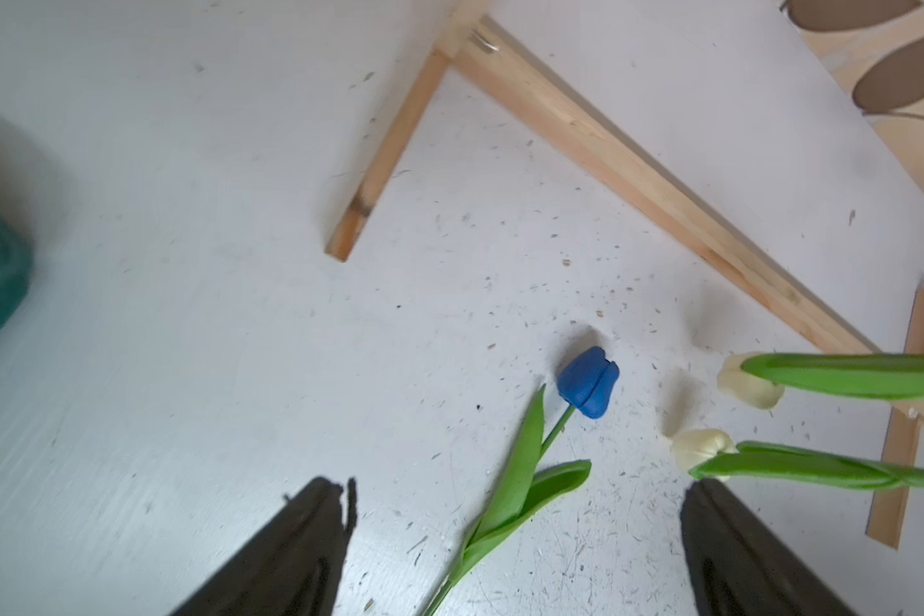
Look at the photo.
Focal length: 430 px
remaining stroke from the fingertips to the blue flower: 151 millimeters
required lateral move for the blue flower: right
